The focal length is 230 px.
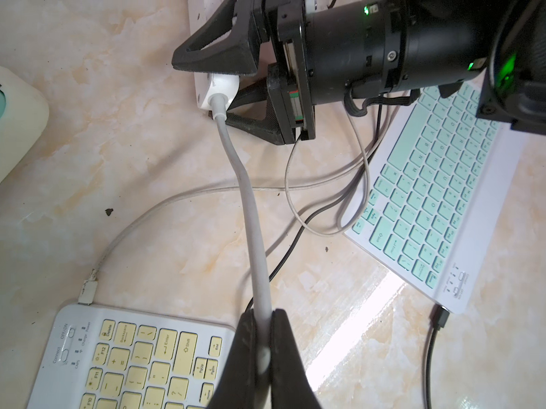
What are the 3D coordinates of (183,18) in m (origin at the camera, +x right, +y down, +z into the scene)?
(-0.101, -0.194, 0.242)

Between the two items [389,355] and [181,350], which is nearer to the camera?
[181,350]

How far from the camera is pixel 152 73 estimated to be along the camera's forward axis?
0.23 metres

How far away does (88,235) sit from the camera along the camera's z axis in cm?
19.2

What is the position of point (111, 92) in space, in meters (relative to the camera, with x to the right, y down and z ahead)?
(-0.162, -0.105, 0.215)

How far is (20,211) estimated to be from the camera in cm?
18.4

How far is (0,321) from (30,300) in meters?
0.02

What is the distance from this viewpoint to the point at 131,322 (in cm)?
18.7

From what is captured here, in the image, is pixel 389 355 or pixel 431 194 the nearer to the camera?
pixel 389 355

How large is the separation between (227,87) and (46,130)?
0.580ft

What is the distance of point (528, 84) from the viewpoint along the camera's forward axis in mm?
118

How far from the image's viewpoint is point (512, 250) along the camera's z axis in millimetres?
269

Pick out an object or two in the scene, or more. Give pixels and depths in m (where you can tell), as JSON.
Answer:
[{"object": "white plug", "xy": [223, 82], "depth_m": 0.176}, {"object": "thick white cable", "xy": [249, 198]}]

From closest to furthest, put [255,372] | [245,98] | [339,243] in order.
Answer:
[255,372] → [245,98] → [339,243]

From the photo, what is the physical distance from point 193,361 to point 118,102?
9.29 inches

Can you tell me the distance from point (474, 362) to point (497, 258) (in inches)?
4.04

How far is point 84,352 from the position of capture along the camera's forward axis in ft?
0.58

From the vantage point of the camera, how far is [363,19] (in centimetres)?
13.7
